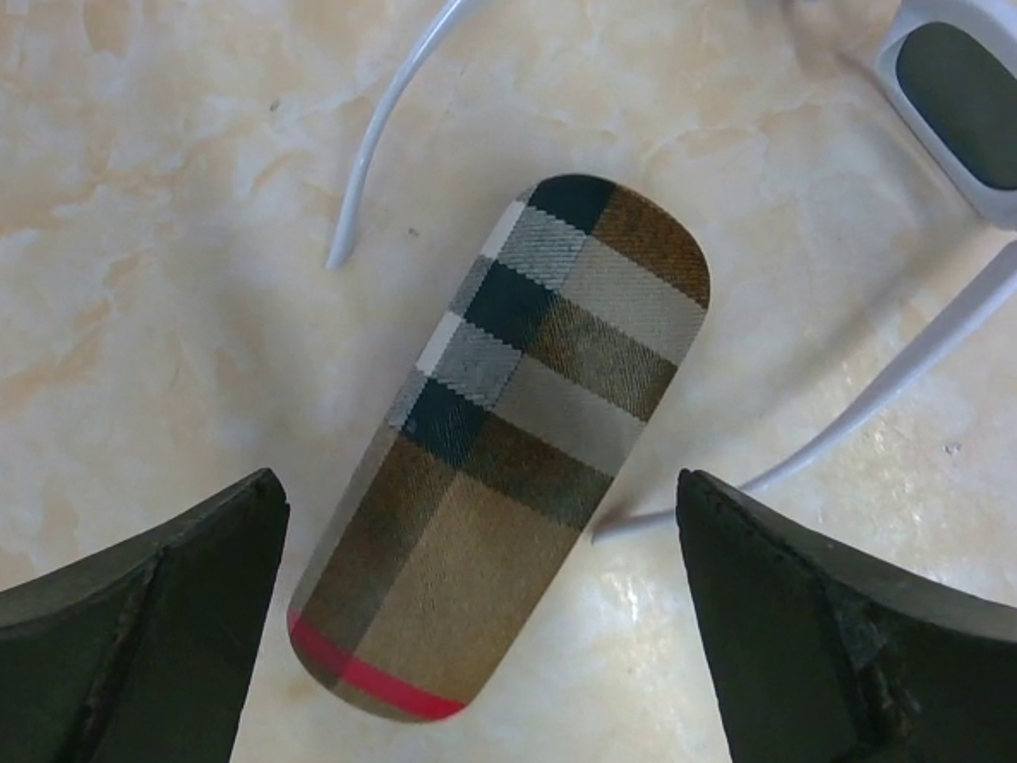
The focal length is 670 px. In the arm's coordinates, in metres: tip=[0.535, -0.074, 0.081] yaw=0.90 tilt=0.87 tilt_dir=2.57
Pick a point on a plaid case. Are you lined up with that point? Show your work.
Plaid case: at (503, 456)
Spot straight below the gripper: (490, 481)
Gap right in the image ≈ 0.004 m
Gap up in the image ≈ 0.006 m
Image right, in the arm's axes = (cos(yaw), sin(yaw)) = (cos(0.90), sin(0.90)) = (0.622, 0.783)
Image up, in the arm's axes = (-sin(yaw), cos(yaw)) = (-0.783, 0.622)
Move = gap right × image right + gap up × image up = 0.004 × (0.622, 0.783) + 0.006 × (-0.783, 0.622) = (-0.002, 0.007) m
Target = tip + move = (0.535, -0.074) + (-0.002, 0.007) = (0.533, -0.067) m
Distance to move = √((-0.002)² + 0.007²) = 0.007 m
Lined up (within 0.02 m)? 0.007 < 0.02, so yes
